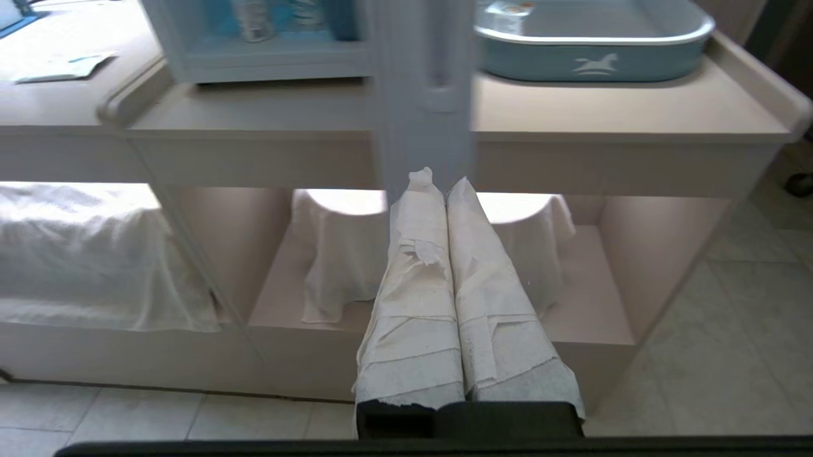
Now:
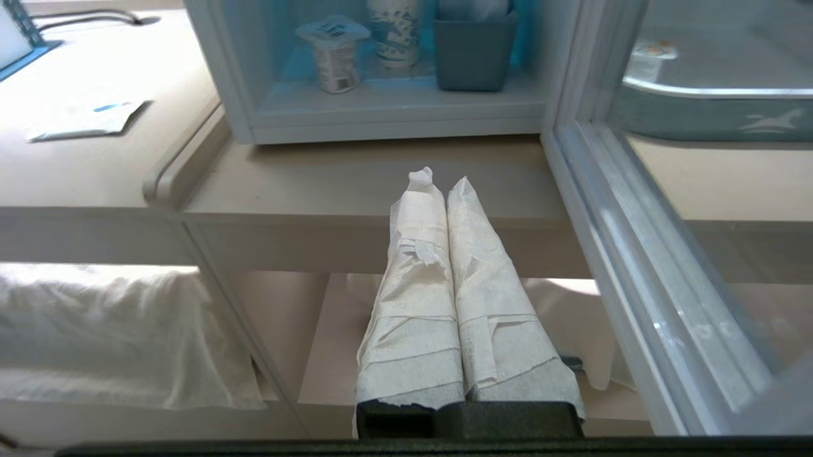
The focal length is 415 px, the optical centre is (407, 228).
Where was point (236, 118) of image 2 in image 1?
[172, 59]
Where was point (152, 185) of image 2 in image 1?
[103, 108]
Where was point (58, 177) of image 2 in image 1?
[33, 106]
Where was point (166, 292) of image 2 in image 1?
[135, 226]
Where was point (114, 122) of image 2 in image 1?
[82, 69]
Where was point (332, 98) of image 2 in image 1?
[250, 45]
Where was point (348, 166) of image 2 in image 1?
[260, 98]
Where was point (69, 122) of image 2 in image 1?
[46, 69]
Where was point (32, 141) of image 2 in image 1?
[15, 83]
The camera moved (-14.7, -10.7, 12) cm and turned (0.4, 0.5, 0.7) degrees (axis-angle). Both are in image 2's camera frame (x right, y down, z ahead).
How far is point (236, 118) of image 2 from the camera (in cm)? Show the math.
Same point in image 1: (172, 59)
Lens distortion: small
Corrected for the turn = (172, 59) rotated by (-0.4, -0.5, -0.7) degrees = (166, 64)
Shift in x = 166 - 236 = -70 px
Pixels from centre = 166 - 407 = -241 px
Depth = (focal length * move right - pixels from centre * move ahead) / shift = (415 * (-14.7) - (-241) * 12) / (-70) = (-6100.5 - (-2892)) / (-70) = -3208.5 / (-70) = 45.8 cm
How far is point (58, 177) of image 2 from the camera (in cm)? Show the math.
Same point in image 1: (33, 106)
Lens distortion: small
Corrected for the turn = (33, 106) rotated by (-0.4, -0.5, -0.7) degrees = (26, 113)
Shift in y = 113 - 177 = -64 px
Pixels from centre = 113 - 228 = -115 px
Depth = (focal length * move down - pixels from centre * move ahead) / shift = (415 * (-10.7) - (-115) * 12) / (-64) = (-4440.5 - (-1380)) / (-64) = -3060.5 / (-64) = 47.8 cm
